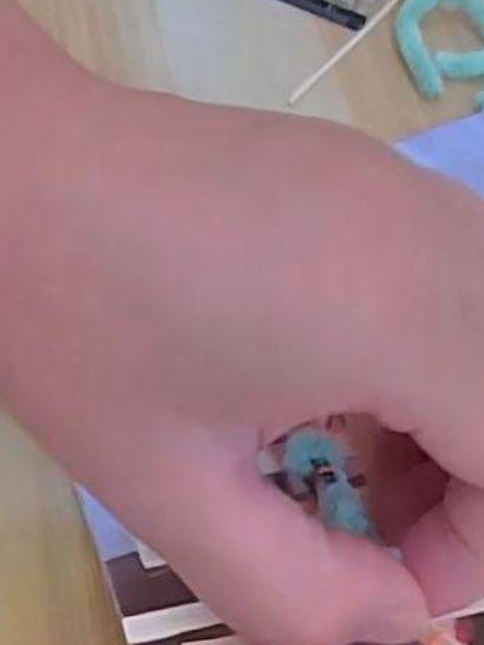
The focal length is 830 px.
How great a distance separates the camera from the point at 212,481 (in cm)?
13.7

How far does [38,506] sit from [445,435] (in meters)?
0.10

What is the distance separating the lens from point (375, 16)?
251 mm

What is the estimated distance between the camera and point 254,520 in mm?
138

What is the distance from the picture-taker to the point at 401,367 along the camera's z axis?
0.407 feet

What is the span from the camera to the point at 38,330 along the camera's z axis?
13.3cm

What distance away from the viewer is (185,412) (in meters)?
0.13

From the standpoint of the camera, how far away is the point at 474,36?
0.821 feet

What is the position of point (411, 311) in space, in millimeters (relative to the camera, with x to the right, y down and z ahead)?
(25, -2, 125)

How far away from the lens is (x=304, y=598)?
0.14 meters

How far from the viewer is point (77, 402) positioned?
13.6 centimetres

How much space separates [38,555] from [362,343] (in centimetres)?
10.5

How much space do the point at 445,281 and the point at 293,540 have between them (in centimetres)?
4.8

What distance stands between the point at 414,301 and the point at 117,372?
0.05m

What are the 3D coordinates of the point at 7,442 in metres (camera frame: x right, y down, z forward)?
(-0.054, 0.027, 0.196)

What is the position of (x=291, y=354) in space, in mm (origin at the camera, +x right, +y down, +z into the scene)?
(7, 4, 124)
